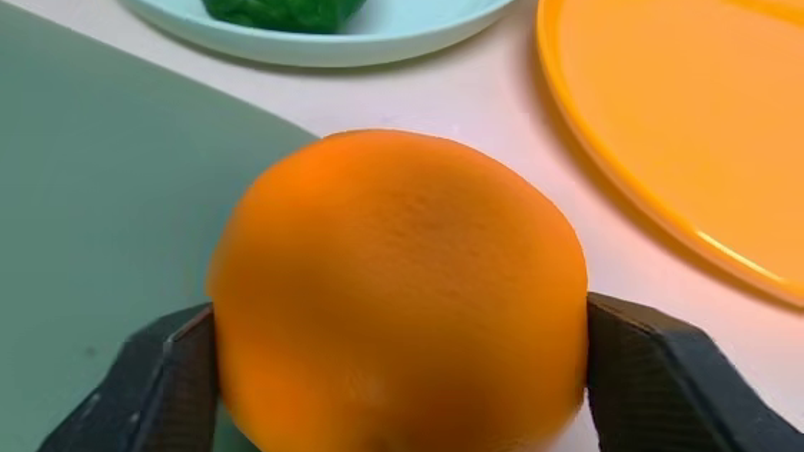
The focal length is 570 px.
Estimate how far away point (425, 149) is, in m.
0.095
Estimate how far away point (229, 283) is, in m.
0.091
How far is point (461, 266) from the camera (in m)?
0.082
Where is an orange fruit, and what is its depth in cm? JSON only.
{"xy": [398, 286], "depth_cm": 8.1}
